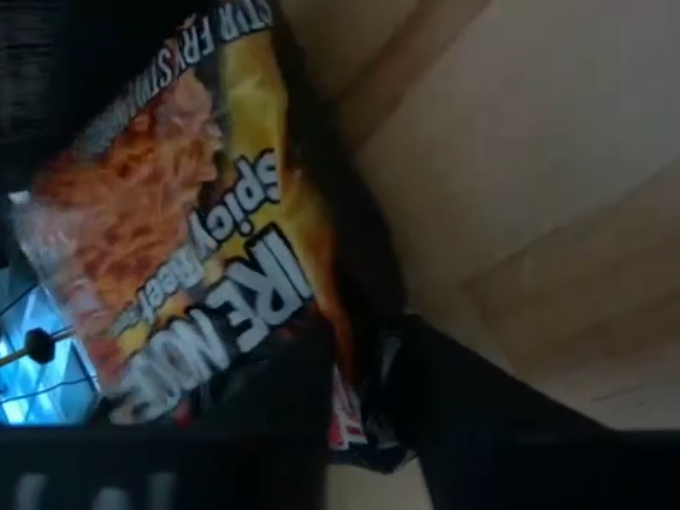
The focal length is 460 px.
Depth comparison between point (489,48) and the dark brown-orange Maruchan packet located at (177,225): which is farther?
The dark brown-orange Maruchan packet located at (177,225) is the more distant one.
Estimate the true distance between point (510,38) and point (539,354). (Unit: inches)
Looks like 2.7in.
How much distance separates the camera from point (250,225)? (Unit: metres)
I'd estimate 0.106m.
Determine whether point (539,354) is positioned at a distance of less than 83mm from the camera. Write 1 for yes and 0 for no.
0
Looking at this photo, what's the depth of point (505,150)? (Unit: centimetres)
9.6cm or so.
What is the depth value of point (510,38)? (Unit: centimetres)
I'd say 8.9cm.
